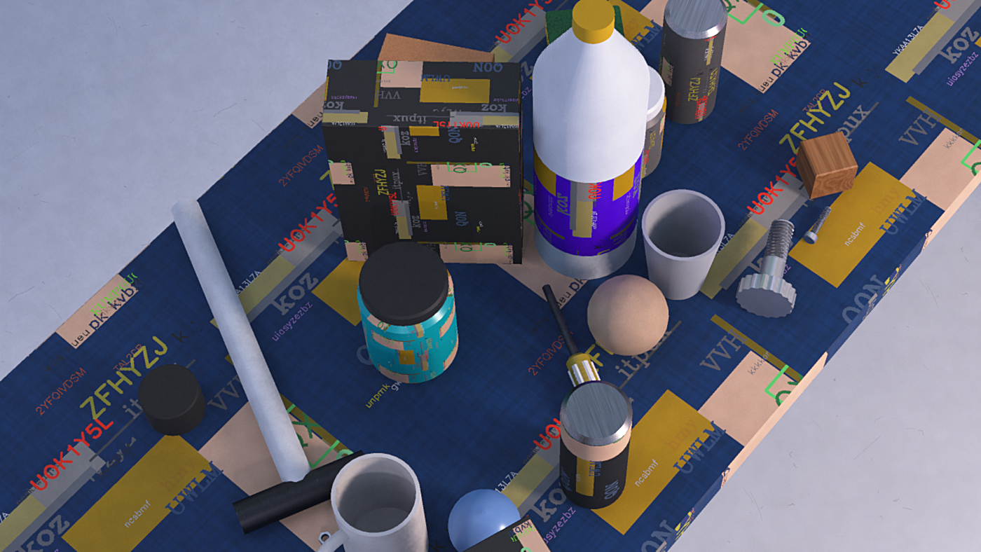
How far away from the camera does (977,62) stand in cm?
158.5

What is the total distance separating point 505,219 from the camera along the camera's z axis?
1.431 m

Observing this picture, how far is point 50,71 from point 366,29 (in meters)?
0.442

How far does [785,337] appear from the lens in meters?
1.455

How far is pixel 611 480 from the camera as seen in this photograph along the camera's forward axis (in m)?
1.338

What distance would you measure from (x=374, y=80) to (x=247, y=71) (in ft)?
3.631

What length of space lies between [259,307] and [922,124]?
0.608 m

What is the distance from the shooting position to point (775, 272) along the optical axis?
1447mm

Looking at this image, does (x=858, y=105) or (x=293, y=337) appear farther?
(x=858, y=105)

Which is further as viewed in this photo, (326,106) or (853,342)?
(853,342)

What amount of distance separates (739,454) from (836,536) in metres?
0.703

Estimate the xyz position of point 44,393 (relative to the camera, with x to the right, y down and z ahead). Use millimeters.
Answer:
(-371, 98, 1449)

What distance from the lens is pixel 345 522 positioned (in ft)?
4.178

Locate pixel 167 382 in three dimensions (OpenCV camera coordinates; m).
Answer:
(-0.262, 0.086, 1.412)

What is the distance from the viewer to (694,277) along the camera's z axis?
1.434 meters

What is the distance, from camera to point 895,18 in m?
1.612

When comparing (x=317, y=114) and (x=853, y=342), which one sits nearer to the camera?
(x=317, y=114)
